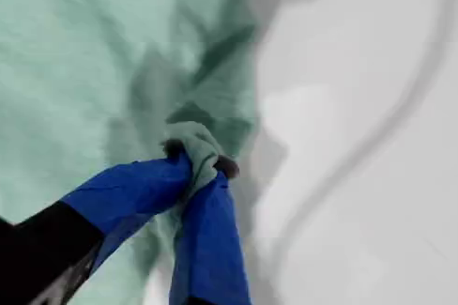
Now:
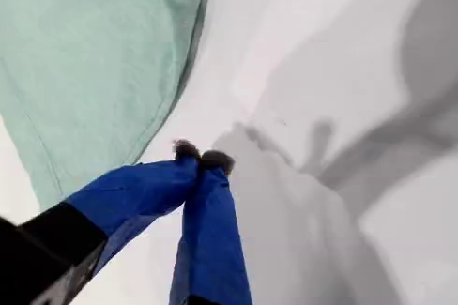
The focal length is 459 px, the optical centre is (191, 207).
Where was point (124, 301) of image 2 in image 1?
out of view
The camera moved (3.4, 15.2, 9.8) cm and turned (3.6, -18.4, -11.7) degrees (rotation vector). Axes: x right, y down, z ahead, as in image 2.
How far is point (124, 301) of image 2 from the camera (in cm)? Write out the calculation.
In image 1: out of view, so can't triangulate
Depth by eye ≈ 29.2 cm
